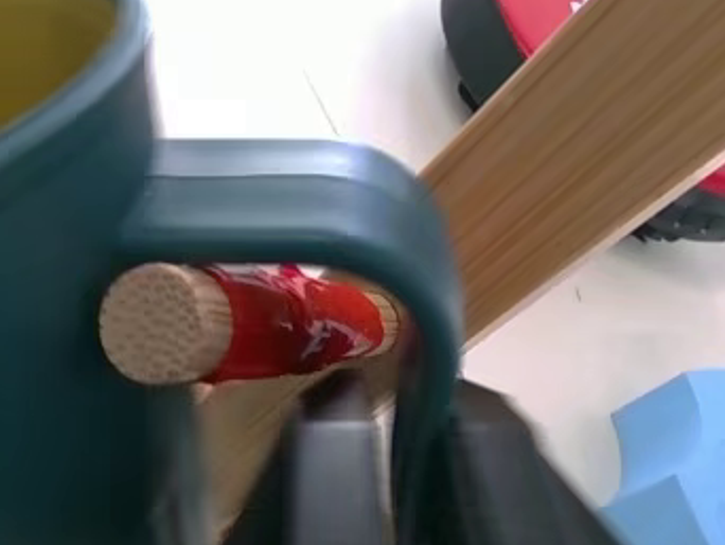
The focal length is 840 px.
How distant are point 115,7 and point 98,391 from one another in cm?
3.6

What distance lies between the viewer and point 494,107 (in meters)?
0.120

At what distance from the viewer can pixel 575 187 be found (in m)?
0.124

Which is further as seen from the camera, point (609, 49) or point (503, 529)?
point (609, 49)

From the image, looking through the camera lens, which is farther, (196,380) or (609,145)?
(609,145)

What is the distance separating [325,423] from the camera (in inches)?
3.04

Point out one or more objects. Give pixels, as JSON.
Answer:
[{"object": "red-marked peg", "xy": [240, 323]}]

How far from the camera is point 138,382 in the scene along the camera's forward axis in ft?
0.235

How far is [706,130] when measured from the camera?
0.380ft

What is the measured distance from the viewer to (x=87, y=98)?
6.1 cm

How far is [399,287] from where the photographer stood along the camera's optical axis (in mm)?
69

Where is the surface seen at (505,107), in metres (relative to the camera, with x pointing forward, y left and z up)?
(0.119, -0.019, 0.022)

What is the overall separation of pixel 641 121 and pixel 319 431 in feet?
0.220

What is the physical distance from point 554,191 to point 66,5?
0.072m

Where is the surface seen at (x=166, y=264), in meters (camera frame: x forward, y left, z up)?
(0.067, 0.016, 0.001)

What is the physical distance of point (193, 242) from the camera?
67 millimetres

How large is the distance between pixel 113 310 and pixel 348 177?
2.3cm
